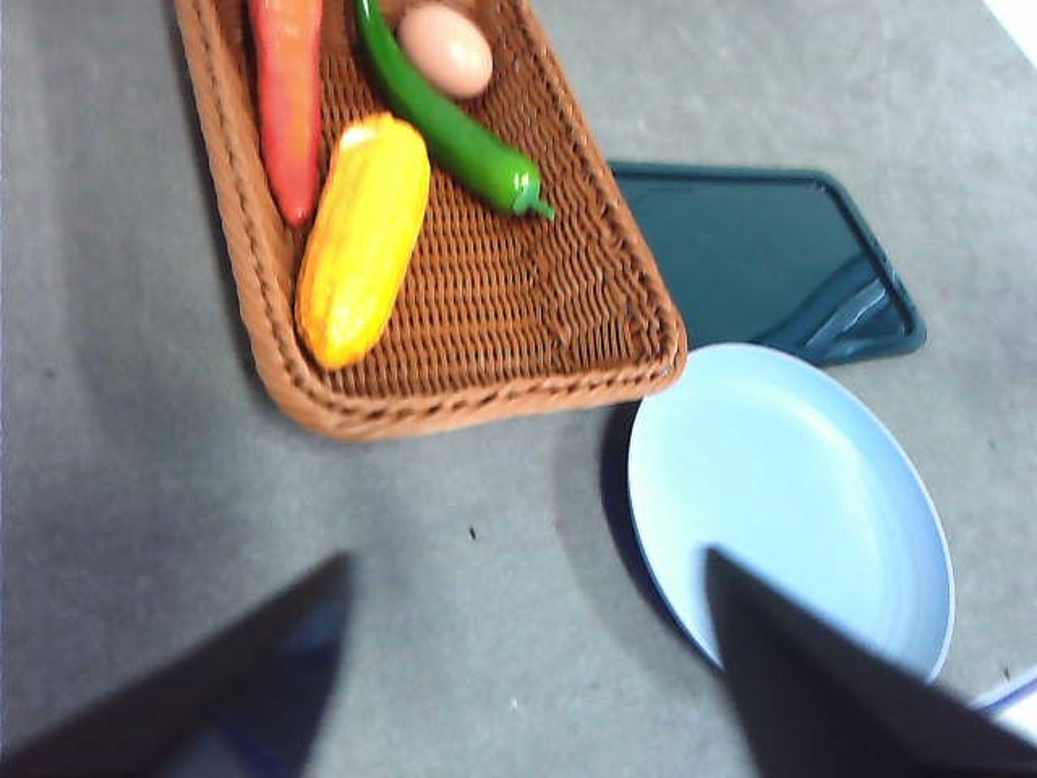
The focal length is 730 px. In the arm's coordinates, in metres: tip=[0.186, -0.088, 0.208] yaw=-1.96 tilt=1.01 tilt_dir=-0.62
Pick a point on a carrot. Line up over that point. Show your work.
Carrot: pixel (289, 98)
Going straight down, the gripper lands at: (349, 757)
Gap right in the image: about -0.077 m
Gap up in the image: about 0.269 m
Image right, in the arm's axes = (cos(yaw), sin(yaw)) = (cos(-1.96), sin(-1.96)) = (-0.379, -0.925)
Image up, in the arm's axes = (-sin(yaw), cos(yaw)) = (0.925, -0.379)
Move = gap right * image right + gap up * image up = -0.077 * (-0.379, -0.925) + 0.269 * (0.925, -0.379) = (0.278, -0.031) m
New position = tip + move = (0.186, -0.088) + (0.278, -0.031) = (0.464, -0.119) m
Distance to move = sqrt(0.278^2 + (-0.031)^2) = 0.280 m
Already lined up (within 0.02 m)? 0.280 >= 0.02, so no
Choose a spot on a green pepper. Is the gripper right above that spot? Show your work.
Green pepper: pixel (449, 128)
Going straight down, the gripper lands at: (349, 757)
Gap right in the image: about 0.002 m
Gap up in the image: about 0.299 m
Image right, in the arm's axes = (cos(yaw), sin(yaw)) = (cos(-1.96), sin(-1.96)) = (-0.379, -0.925)
Image up, in the arm's axes = (-sin(yaw), cos(yaw)) = (0.925, -0.379)
Move = gap right * image right + gap up * image up = 0.002 * (-0.379, -0.925) + 0.299 * (0.925, -0.379) = (0.276, -0.115) m
New position = tip + move = (0.186, -0.088) + (0.276, -0.115) = (0.462, -0.203) m
Distance to move = sqrt(0.276^2 + (-0.115)^2) = 0.299 m
Lined up (within 0.02 m)? 0.299 >= 0.02, so no
